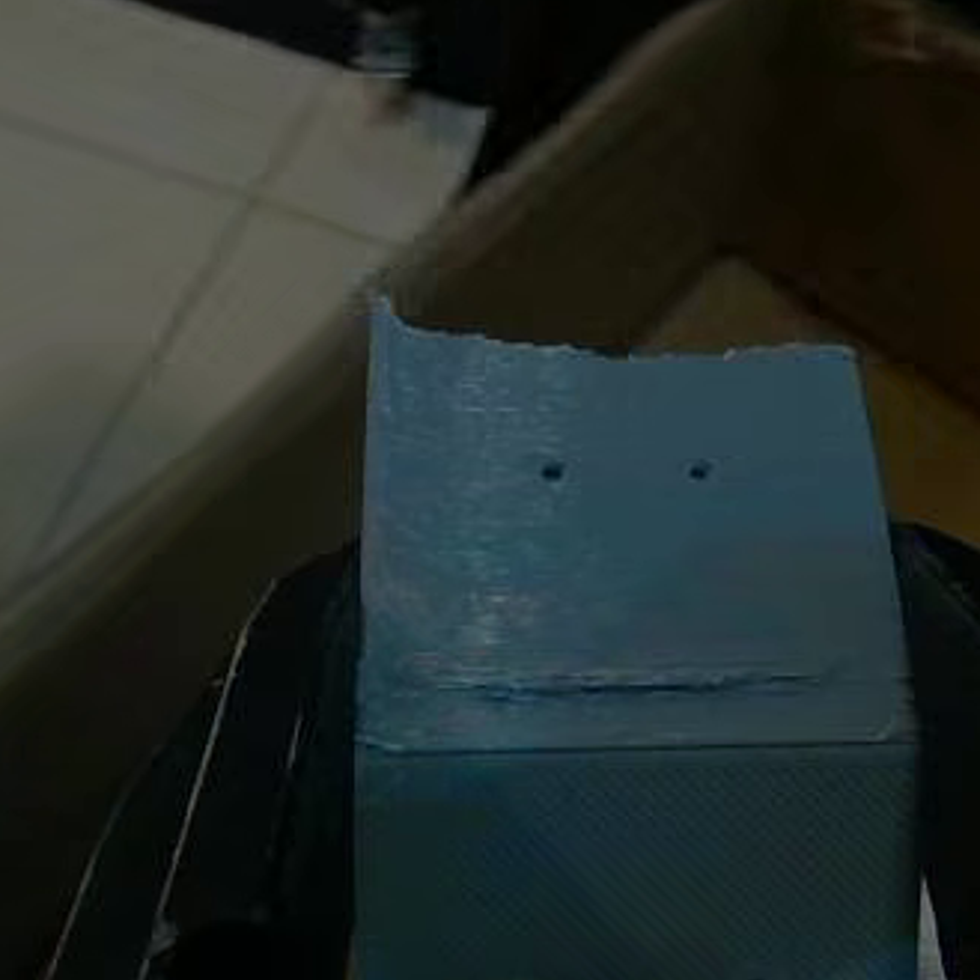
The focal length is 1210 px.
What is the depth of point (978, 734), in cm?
8.3
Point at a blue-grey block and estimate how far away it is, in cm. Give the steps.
Pixel: (635, 740)
Edge pixels: (361, 717), (910, 717)
Apparent size = 910 − 361 = 549 px
True size ≈ 3.8 cm
Depth = focal length × true size / apparent size = 1210 × 3.8 / 549 = 8.4 cm
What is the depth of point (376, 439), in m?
0.10
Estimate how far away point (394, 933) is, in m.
0.08
